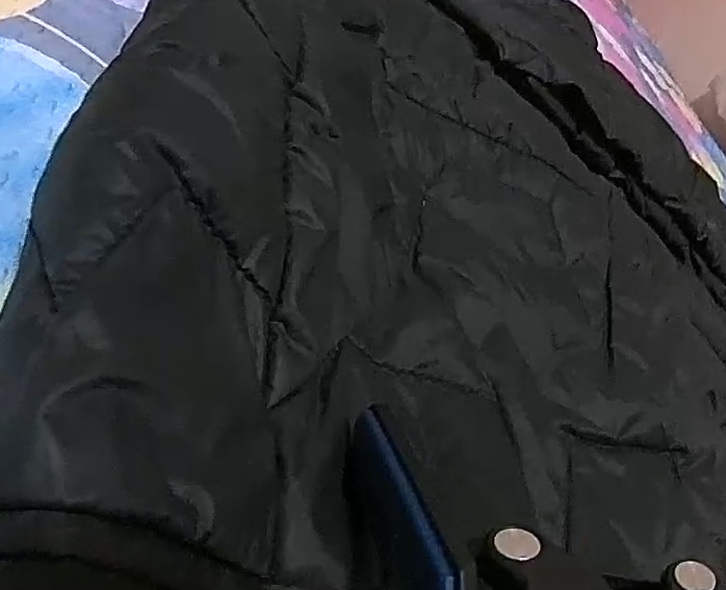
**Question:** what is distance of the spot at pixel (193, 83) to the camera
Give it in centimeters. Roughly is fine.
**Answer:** Its depth is about 13 cm.

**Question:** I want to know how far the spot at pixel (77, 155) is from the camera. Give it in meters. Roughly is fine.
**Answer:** 0.11 m, roughly.

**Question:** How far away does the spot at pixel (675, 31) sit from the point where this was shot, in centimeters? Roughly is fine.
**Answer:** Looks like 140 cm.

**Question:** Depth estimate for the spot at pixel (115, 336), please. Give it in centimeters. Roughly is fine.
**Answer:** 9 cm from the camera.

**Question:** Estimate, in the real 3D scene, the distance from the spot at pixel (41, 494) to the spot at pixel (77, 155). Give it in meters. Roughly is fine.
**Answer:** That's roughly 0.07 m.

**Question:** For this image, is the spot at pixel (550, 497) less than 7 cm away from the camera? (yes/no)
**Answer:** No.

